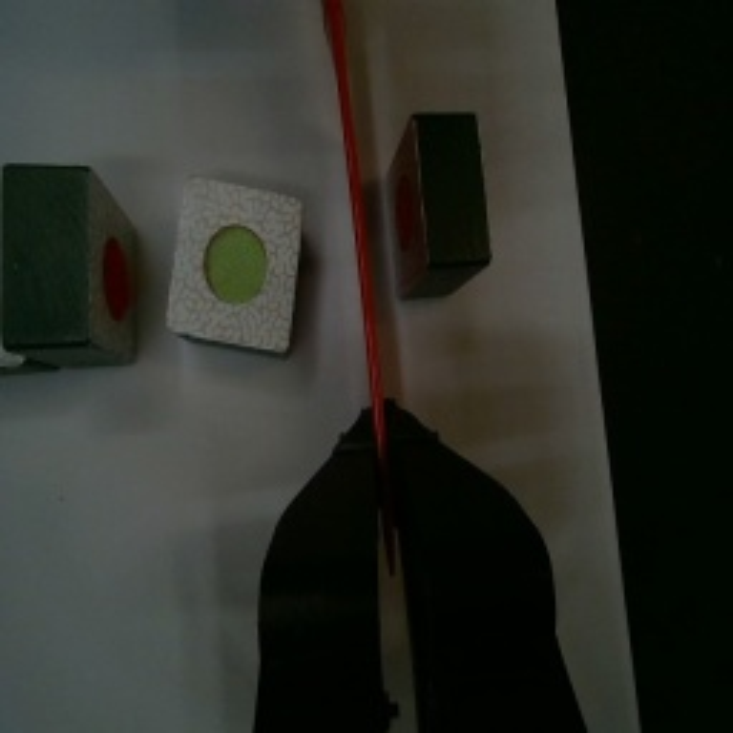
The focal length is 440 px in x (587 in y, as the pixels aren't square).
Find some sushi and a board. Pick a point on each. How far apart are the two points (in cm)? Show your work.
Sushi: at (239, 267), depth ~ 11.7 cm
Board: at (173, 548), depth ~ 13.4 cm
Gap in the image plane ~ 6.6 cm
Depth gap = 13.4 - 11.7 = 1.7 cm
Distance = sqrt(gap in the image plane**2 + depth gap**2) = sqrt(6.6**2 + 1.7**2) = 6.8 cm
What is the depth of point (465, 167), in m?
0.118
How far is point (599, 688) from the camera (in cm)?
15.8
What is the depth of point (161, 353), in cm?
13.5
